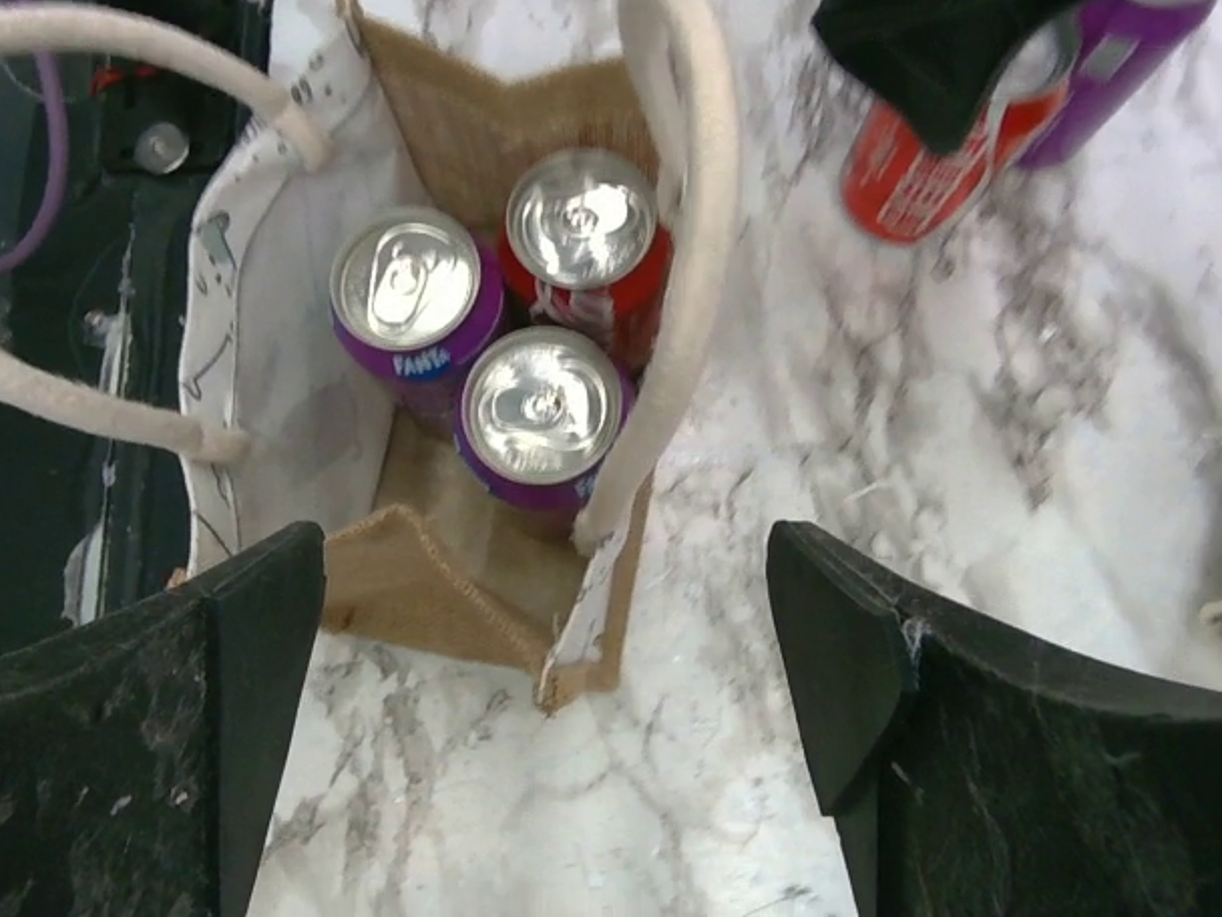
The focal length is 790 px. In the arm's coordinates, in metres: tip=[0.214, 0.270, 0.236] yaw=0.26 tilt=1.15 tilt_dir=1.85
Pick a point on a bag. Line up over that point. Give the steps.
Bag: pixel (286, 435)
Spot straight below the gripper: (576, 604)
Gap right in the image ≈ -0.102 m
Gap up in the image ≈ 0.055 m
Image right, in the arm's axes = (cos(yaw), sin(yaw)) = (cos(0.26), sin(0.26)) = (0.966, 0.257)
Image up, in the arm's axes = (-sin(yaw), cos(yaw)) = (-0.257, 0.966)
Move = gap right * image right + gap up * image up = -0.102 * (0.966, 0.257) + 0.055 * (-0.257, 0.966) = (-0.113, 0.027) m
New position = tip + move = (0.214, 0.270) + (-0.113, 0.027) = (0.101, 0.297) m
Distance to move = sqrt((-0.113)^2 + 0.027^2) = 0.116 m
Lined up before moving (within 0.02 m)? 0.116 >= 0.02, so no
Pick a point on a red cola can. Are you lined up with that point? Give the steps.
Red cola can: pixel (585, 248)
Spot straight below the gripper: (576, 604)
Gap right in the image ≈ 0.007 m
Gap up in the image ≈ 0.116 m
Image right, in the arm's axes = (cos(yaw), sin(yaw)) = (cos(0.26), sin(0.26)) = (0.966, 0.257)
Image up, in the arm's axes = (-sin(yaw), cos(yaw)) = (-0.257, 0.966)
Move = gap right * image right + gap up * image up = 0.007 * (0.966, 0.257) + 0.116 * (-0.257, 0.966) = (-0.023, 0.114) m
New position = tip + move = (0.214, 0.270) + (-0.023, 0.114) = (0.191, 0.384) m
Distance to move = sqrt((-0.023)^2 + 0.114^2) = 0.116 m
Lined up (within 0.02 m)? 0.116 >= 0.02, so no
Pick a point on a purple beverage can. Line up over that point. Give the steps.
Purple beverage can: pixel (1130, 27)
Spot straight below the gripper: (576, 604)
Gap right in the image ≈ 0.222 m
Gap up in the image ≈ 0.213 m
Image right, in the arm's axes = (cos(yaw), sin(yaw)) = (cos(0.26), sin(0.26)) = (0.966, 0.257)
Image up, in the arm's axes = (-sin(yaw), cos(yaw)) = (-0.257, 0.966)
Move = gap right * image right + gap up * image up = 0.222 * (0.966, 0.257) + 0.213 * (-0.257, 0.966) = (0.160, 0.263) m
New position = tip + move = (0.214, 0.270) + (0.160, 0.263) = (0.374, 0.533) m
Distance to move = sqrt(0.160^2 + 0.263^2) = 0.308 m
Lined up before moving (within 0.02 m)? 0.308 >= 0.02, so no
